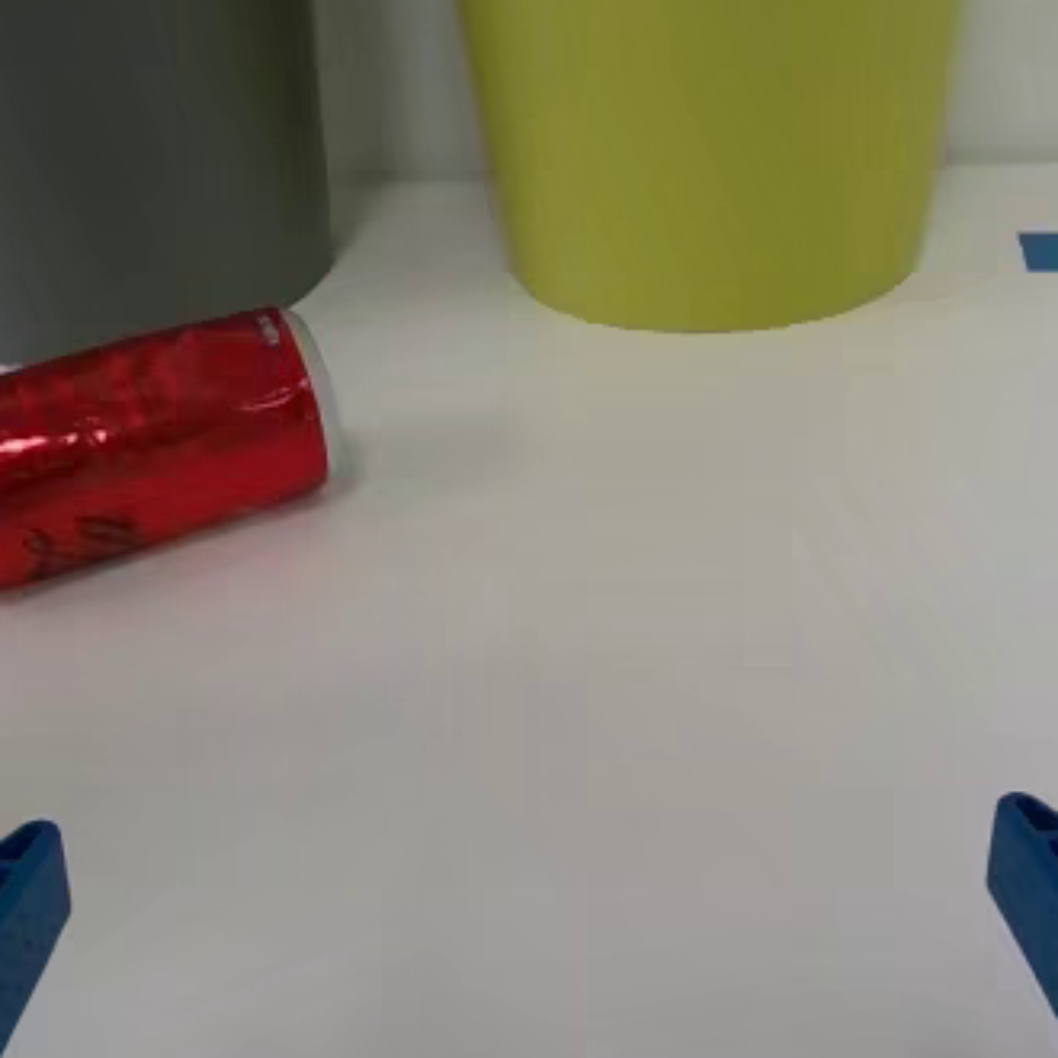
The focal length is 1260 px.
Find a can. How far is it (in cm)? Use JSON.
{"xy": [30, 472], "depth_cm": 31.1}
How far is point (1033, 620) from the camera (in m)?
0.288
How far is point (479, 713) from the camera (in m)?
0.278
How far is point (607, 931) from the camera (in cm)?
22.5
